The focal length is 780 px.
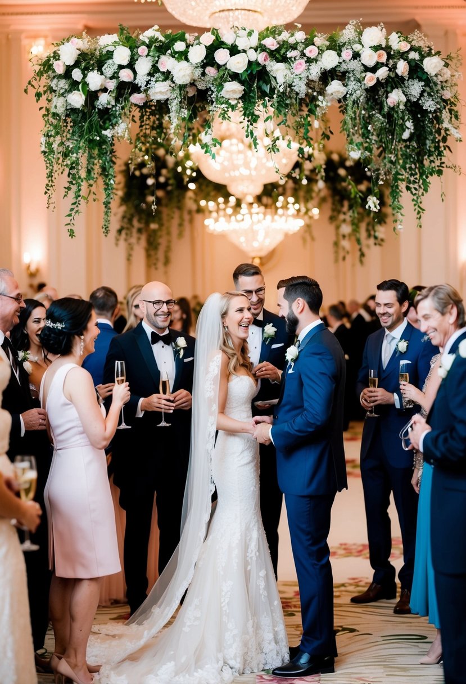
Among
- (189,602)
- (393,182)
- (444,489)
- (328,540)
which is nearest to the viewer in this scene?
(444,489)

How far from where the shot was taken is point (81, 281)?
11.1m

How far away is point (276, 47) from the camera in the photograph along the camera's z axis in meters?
4.32

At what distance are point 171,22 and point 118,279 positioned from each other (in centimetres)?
411

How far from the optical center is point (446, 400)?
10.3 feet

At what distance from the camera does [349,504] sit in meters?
7.81

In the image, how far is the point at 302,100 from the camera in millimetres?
4539

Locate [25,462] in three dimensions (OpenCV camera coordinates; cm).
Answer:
(-68, 40, 258)

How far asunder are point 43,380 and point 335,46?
2.47 meters

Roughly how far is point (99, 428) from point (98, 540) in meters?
0.56

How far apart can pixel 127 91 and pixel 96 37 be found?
0.38 meters

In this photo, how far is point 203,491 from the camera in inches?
157

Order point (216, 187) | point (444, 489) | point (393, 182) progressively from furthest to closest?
point (216, 187)
point (393, 182)
point (444, 489)

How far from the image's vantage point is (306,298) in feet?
12.6

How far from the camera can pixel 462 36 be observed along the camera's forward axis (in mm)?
10836

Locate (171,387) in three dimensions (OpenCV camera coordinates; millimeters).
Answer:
(-371, 275, 4688)

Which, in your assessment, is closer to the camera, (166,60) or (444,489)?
(444,489)

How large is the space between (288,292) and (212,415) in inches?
28.9

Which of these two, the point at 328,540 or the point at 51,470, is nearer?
the point at 51,470

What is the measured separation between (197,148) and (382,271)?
13.9ft

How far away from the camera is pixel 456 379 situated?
3.00 metres

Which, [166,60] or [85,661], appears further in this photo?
[166,60]

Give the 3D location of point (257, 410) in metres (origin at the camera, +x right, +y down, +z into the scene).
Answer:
(0.15, 0.41, 4.75)
